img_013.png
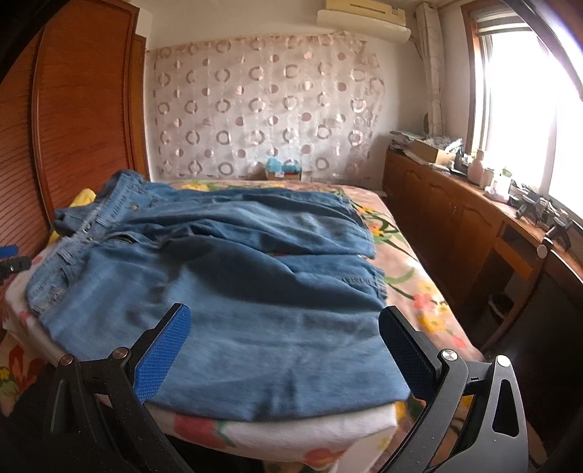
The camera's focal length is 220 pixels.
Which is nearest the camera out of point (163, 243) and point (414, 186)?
point (163, 243)

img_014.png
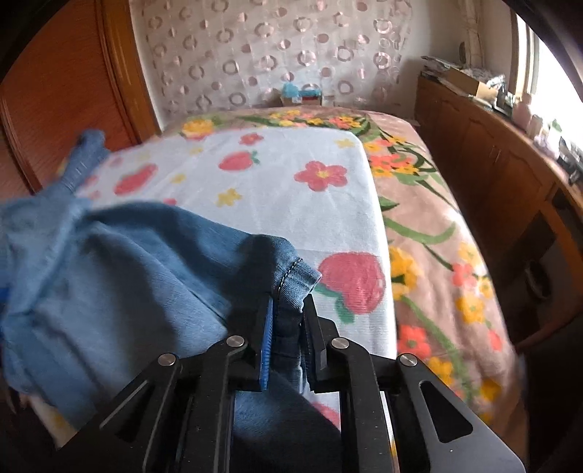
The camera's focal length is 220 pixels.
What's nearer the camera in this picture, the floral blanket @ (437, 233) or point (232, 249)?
point (232, 249)

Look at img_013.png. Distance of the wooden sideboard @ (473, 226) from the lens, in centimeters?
89.9

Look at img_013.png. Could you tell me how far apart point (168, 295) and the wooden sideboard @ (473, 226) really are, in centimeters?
134.4

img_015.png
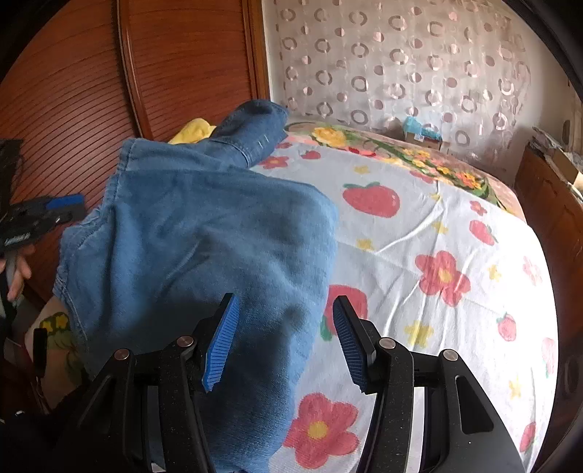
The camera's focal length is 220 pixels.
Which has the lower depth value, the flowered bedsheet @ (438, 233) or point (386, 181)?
flowered bedsheet @ (438, 233)

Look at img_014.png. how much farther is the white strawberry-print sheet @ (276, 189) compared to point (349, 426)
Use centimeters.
17.2

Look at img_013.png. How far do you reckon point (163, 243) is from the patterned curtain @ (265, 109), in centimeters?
192.2

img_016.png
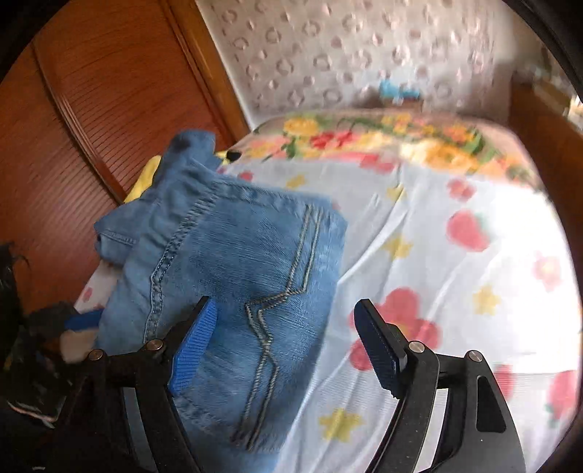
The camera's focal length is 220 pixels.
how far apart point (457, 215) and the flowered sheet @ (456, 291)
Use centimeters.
8.6

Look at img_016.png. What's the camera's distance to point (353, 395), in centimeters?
12.2

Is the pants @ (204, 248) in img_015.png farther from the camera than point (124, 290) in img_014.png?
yes

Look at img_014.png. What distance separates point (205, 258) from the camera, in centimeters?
14.9

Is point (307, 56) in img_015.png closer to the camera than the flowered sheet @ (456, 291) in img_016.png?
no

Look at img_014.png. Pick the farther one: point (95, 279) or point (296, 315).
point (95, 279)

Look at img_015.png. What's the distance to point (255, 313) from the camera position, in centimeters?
12.6

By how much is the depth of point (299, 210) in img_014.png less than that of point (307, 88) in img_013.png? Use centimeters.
149.0

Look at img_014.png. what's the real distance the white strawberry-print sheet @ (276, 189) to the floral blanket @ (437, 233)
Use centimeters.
48.4

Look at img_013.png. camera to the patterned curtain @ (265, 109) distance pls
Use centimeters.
180.3

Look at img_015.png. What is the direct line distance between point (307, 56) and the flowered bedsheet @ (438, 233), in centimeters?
205.2

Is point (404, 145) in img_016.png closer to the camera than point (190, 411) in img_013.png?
no

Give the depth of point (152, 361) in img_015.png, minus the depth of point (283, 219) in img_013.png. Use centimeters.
-34.9

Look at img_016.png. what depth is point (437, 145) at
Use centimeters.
69.2

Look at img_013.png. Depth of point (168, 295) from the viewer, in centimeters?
22.2

